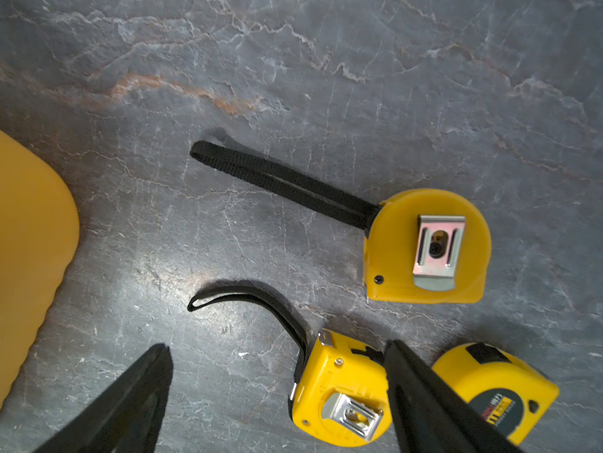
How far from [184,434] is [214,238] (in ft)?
0.46

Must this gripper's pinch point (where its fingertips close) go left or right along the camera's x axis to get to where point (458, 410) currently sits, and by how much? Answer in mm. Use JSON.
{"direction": "right", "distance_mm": 48}

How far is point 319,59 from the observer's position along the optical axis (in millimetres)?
137

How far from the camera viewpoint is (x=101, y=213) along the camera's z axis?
0.15 meters

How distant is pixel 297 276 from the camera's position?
0.528ft

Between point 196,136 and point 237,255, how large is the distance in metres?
0.07

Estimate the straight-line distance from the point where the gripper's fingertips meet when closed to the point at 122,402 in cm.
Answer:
5.0

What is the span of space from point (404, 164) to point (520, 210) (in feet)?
0.24

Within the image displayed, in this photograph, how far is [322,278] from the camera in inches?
6.38

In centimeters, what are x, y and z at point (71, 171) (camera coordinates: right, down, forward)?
(-14.0, -3.1, 14.0)

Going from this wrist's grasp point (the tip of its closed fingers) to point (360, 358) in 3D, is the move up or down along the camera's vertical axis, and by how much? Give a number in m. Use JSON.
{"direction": "down", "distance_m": 0.022}

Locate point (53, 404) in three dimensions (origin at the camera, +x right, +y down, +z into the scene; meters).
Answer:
(-0.183, 0.122, 0.170)

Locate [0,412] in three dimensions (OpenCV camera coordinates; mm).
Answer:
(-226, 130, 169)

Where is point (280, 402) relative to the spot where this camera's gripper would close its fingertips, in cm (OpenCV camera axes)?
(-0.6, 6.6, 8.3)

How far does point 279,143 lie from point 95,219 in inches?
4.82

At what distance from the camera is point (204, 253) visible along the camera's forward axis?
155mm

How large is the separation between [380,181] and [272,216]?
0.07m

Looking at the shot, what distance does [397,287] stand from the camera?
5.40 inches

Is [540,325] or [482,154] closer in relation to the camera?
[482,154]

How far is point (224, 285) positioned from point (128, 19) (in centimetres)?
15.1

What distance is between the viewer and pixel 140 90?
0.439 ft

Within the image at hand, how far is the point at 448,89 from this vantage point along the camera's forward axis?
0.14 m

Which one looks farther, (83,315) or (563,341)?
(563,341)

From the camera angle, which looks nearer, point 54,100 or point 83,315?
point 54,100

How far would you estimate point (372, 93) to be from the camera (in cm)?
14.2
